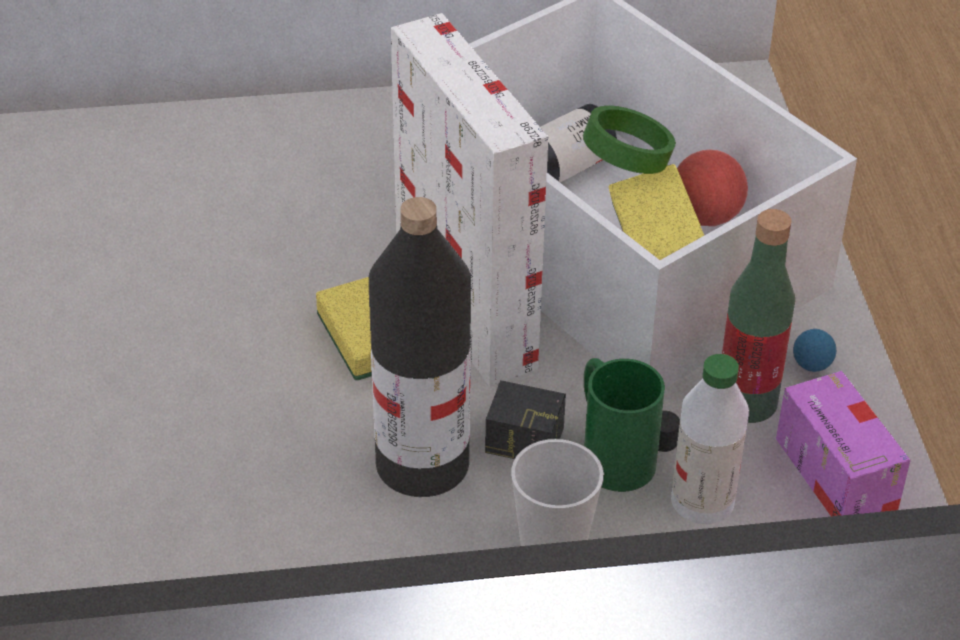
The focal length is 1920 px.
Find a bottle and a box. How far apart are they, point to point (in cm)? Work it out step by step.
Bottle: at (420, 357), depth ≈ 163.9 cm
Box: at (474, 184), depth ≈ 173.2 cm
Gap across the image ≈ 16.1 cm
Depth gap = 173.2 − 163.9 = 9.3 cm
Distance = √(gap across the image² + depth gap²) = √(16.1² + 9.3²) = 18.6 cm
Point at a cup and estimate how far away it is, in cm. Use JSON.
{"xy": [555, 484], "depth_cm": 170.0}
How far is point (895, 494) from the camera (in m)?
1.737
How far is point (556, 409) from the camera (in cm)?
178.1
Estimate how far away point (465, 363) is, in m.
1.679
